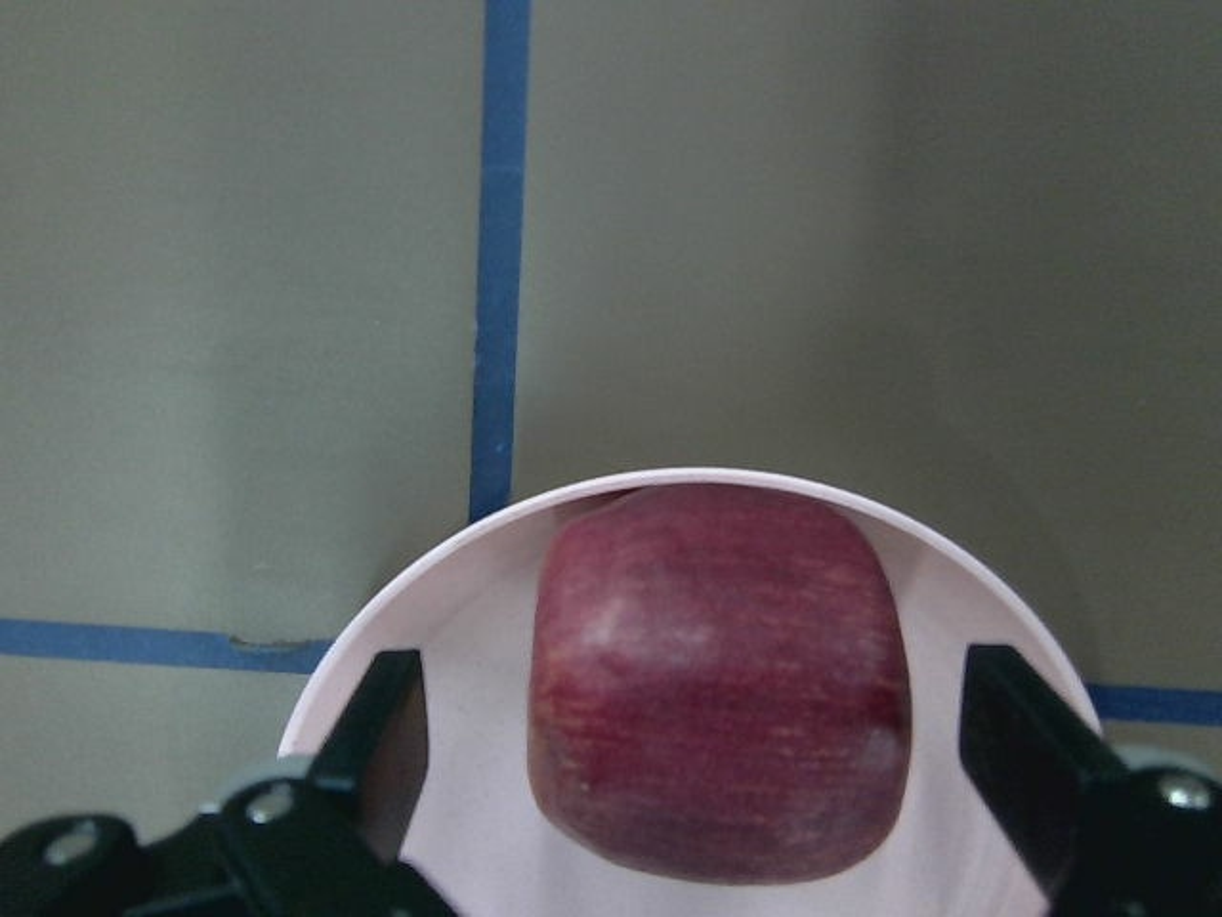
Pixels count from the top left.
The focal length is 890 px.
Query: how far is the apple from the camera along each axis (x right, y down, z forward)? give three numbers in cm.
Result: (1.5, 4.5, 14.2)
